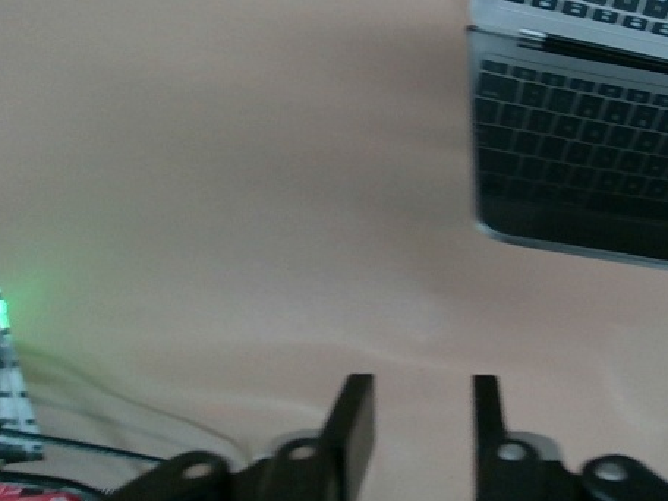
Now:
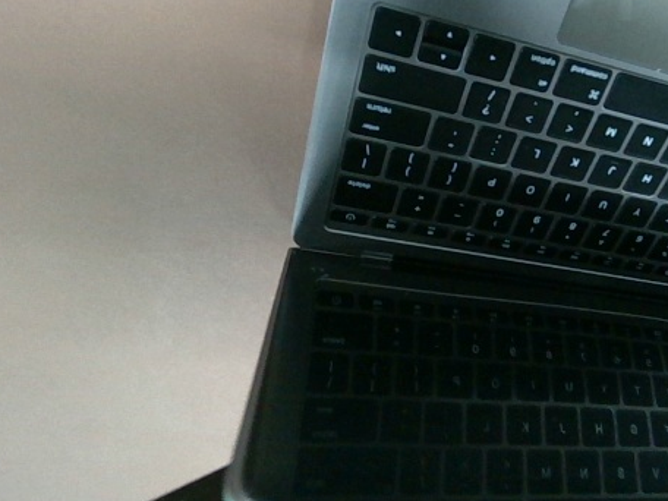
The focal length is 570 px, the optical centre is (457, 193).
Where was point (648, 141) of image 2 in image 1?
out of view
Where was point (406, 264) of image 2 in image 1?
[554, 43]
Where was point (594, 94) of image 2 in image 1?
out of view
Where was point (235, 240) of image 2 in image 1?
[422, 24]
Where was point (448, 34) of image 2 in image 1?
out of view
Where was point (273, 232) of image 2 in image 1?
[452, 15]
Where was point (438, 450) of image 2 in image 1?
on the gripper
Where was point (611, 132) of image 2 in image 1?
out of view
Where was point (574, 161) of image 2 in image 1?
out of view
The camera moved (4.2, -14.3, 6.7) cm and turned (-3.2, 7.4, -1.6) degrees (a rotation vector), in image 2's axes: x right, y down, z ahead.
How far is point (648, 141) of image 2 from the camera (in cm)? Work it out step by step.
Match in image 1: out of view, so can't triangulate
Estimated depth ≈ 25.2 cm
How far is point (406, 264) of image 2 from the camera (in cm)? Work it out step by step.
Match in image 1: (554, 43)
Lens distortion: small
Corrected for the turn = (554, 43) rotated by (3.2, -7.4, 1.6) degrees = (485, 13)
Parallax in y = 13 - 264 = -251 px
Pixels from centre = 13 - 193 = -180 px
Depth = (focal length × move down - pixels from centre × move ahead) / parallax = (570 × (-14.3) - (-180) × 6.7) / (-251) = (-8151 - (-1206)) / (-251) = -6945 / (-251) = 27.7 cm
